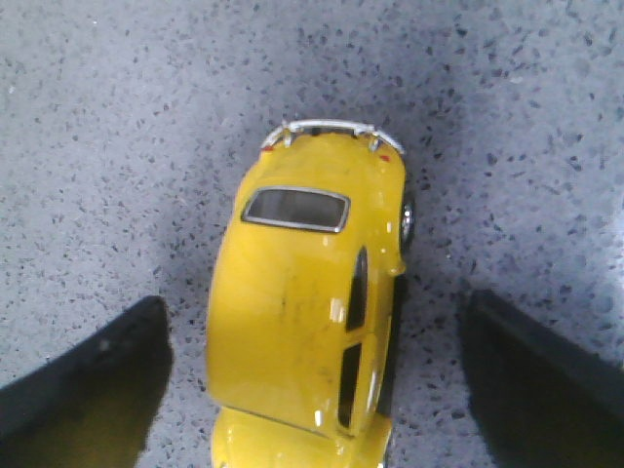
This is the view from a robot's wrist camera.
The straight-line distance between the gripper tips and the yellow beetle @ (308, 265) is 24 millimetres.
